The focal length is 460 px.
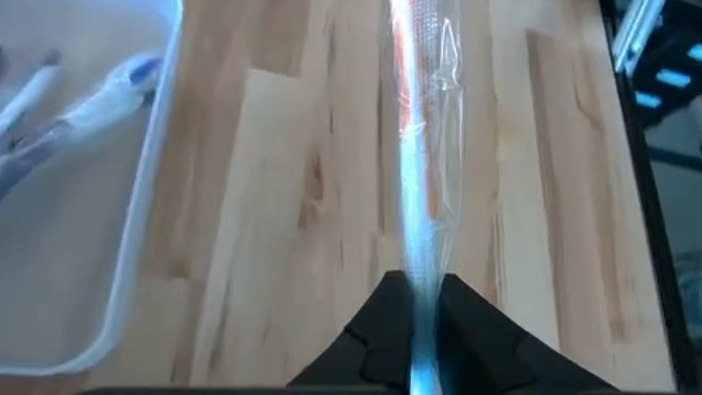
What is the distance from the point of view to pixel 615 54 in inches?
16.38

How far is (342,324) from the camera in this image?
0.251m

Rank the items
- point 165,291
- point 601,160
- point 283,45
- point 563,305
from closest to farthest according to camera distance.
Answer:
1. point 165,291
2. point 563,305
3. point 283,45
4. point 601,160

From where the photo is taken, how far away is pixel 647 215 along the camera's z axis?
348mm

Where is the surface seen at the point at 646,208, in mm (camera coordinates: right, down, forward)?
(238, 9, 351)

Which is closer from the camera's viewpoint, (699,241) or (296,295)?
(296,295)

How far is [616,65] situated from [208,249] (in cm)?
39.4

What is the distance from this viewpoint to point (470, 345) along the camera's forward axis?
0.069 m

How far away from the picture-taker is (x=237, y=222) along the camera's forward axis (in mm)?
259

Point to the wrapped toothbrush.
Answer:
(421, 297)

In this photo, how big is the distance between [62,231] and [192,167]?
71 mm

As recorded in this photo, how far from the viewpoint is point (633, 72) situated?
419 millimetres

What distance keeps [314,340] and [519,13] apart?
339 mm

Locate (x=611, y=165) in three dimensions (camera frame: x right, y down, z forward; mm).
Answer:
(213, -27, 361)

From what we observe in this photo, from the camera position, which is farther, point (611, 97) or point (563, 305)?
point (611, 97)

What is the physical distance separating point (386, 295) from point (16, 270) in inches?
8.08

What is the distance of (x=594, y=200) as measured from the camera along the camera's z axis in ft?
1.115

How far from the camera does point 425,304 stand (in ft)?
0.300
